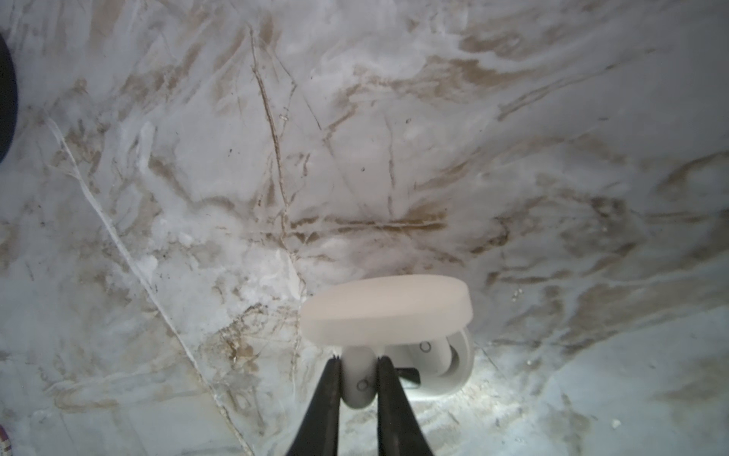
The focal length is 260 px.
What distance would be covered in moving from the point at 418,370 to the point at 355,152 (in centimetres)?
9.4

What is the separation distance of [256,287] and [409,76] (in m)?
0.130

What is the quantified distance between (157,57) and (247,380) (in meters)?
0.190

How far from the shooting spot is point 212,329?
0.513 feet

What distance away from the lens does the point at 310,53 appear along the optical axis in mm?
128

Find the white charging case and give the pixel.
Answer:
(454,371)

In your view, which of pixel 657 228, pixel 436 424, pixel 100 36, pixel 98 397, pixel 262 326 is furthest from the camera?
pixel 98 397

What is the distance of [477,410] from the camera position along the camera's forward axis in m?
0.116

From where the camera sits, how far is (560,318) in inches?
4.14

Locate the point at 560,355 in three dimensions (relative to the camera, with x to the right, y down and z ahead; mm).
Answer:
(84, 50, 106)

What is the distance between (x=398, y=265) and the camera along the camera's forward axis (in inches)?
4.82

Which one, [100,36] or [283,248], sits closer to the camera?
[283,248]

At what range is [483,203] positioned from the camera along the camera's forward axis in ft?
0.362

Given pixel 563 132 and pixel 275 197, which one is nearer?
pixel 563 132

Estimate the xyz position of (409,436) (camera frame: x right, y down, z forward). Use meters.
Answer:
(0.012, 0.047, 0.061)

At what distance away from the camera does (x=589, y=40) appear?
97 mm

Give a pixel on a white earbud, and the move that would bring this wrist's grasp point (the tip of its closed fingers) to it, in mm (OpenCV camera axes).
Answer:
[358,381], offset (-1, -4, -13)

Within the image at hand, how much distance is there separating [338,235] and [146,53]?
16.2 centimetres

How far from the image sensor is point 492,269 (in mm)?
111
